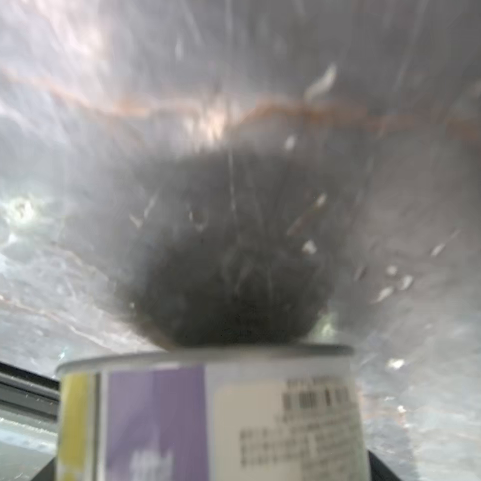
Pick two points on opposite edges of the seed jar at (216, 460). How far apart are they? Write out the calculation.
Physical span ~ 6.6 cm
Opposite edges: (58, 460), (367, 460)
Span in pixels = 367 - 58 = 309 px
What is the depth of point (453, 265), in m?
0.08
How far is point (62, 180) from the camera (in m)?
0.07
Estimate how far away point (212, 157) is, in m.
0.07
